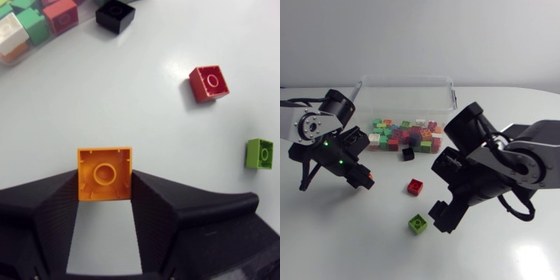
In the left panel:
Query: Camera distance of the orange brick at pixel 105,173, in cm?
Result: ~10.2 cm
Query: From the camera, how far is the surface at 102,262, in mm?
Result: ~140 mm
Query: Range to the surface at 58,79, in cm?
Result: ~15.0 cm
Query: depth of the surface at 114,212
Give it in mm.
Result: ~147 mm
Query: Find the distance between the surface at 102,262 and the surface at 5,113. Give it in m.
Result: ~0.178 m
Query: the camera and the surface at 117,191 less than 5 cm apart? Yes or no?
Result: no
